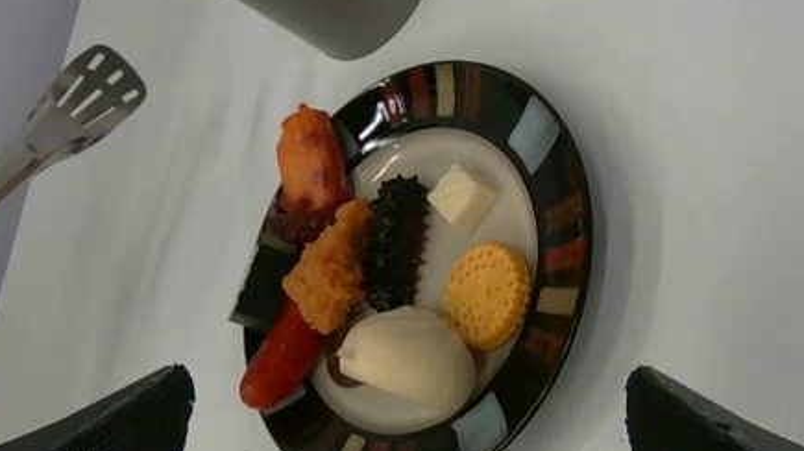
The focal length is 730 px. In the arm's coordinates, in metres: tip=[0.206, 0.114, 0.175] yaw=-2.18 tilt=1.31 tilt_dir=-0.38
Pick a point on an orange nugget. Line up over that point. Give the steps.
Orange nugget: pixel (324, 283)
Going straight down, the gripper lands at: (694, 449)
Gap right in the picture: about -0.152 m
Gap up in the picture: about 0.084 m
Picture right, in the arm's axes = (cos(yaw), sin(yaw)) = (cos(-2.18), sin(-2.18)) = (-0.572, -0.820)
Picture up, in the arm's axes = (-sin(yaw), cos(yaw)) = (0.820, -0.572)
Move = gap right * picture right + gap up * picture up = -0.152 * (-0.572, -0.820) + 0.084 * (0.820, -0.572) = (0.156, 0.077) m
New position = tip + move = (0.206, 0.114) + (0.156, 0.077) = (0.362, 0.191) m
Length of the move = sqrt(0.156^2 + 0.077^2) = 0.174 m
Lined up already (within 0.02 m)? 0.174 >= 0.02, so no
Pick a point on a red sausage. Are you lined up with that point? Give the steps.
Red sausage: pixel (292, 348)
Going straight down, the gripper lands at: (694, 449)
Gap right in the picture: about -0.189 m
Gap up in the picture: about 0.061 m
Picture right, in the arm's axes = (cos(yaw), sin(yaw)) = (cos(-2.18), sin(-2.18)) = (-0.572, -0.820)
Picture up, in the arm's axes = (-sin(yaw), cos(yaw)) = (0.820, -0.572)
Move = gap right * picture right + gap up * picture up = -0.189 * (-0.572, -0.820) + 0.061 * (0.820, -0.572) = (0.158, 0.120) m
New position = tip + move = (0.206, 0.114) + (0.158, 0.120) = (0.364, 0.234) m
Length of the move = sqrt(0.158^2 + 0.120^2) = 0.198 m
Lined up (within 0.02 m)? 0.198 >= 0.02, so no
